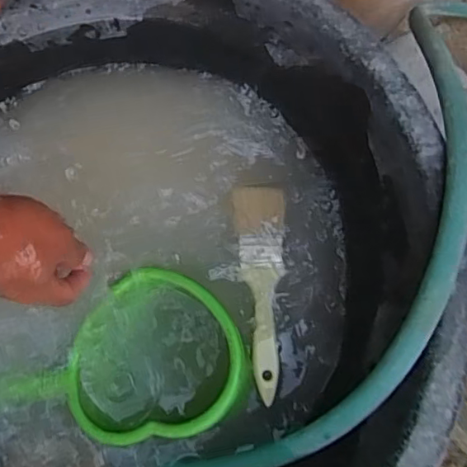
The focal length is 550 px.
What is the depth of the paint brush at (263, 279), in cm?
50.5
